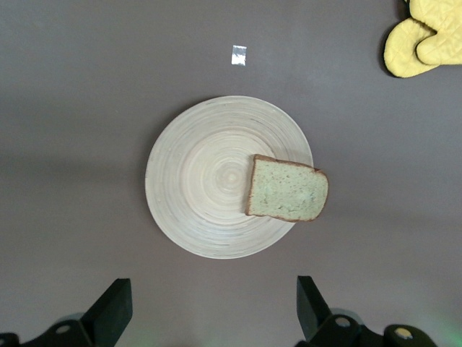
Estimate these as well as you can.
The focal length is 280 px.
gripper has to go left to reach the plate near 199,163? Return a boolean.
true
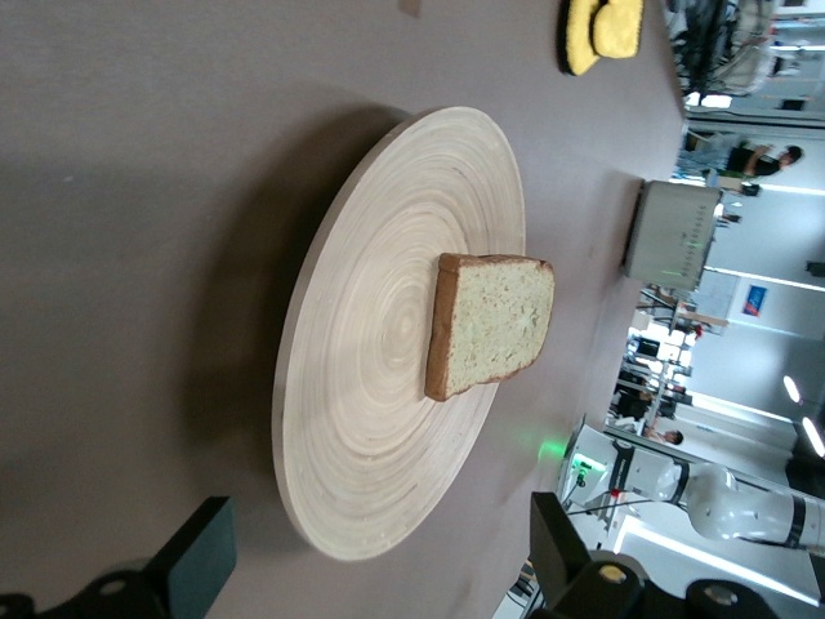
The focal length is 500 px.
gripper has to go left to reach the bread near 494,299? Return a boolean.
false
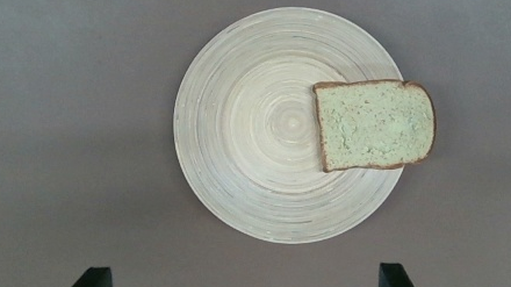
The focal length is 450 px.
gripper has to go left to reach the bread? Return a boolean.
false
